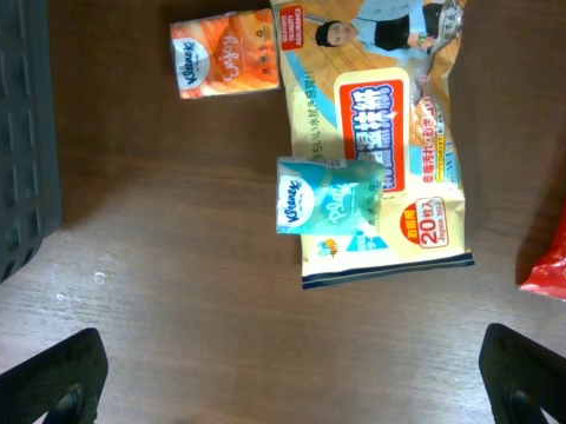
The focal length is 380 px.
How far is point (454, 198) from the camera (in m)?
0.29
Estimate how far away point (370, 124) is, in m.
0.27
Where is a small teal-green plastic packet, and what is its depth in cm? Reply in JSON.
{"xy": [330, 190], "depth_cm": 26.0}
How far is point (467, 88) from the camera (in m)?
0.29
